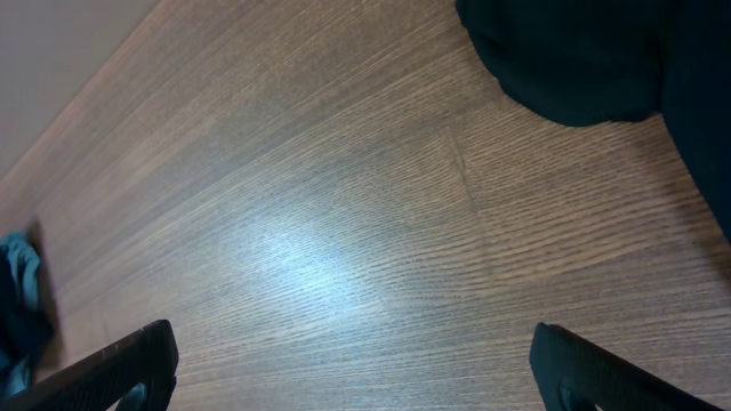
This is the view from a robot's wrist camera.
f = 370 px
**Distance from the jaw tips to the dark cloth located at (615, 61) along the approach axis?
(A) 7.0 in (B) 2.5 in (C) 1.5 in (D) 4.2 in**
D

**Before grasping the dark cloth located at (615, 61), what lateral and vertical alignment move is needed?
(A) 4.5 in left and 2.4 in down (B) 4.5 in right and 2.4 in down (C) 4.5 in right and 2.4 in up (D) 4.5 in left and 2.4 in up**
C

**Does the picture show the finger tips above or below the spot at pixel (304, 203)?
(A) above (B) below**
B

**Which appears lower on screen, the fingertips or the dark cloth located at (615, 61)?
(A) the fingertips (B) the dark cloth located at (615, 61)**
A

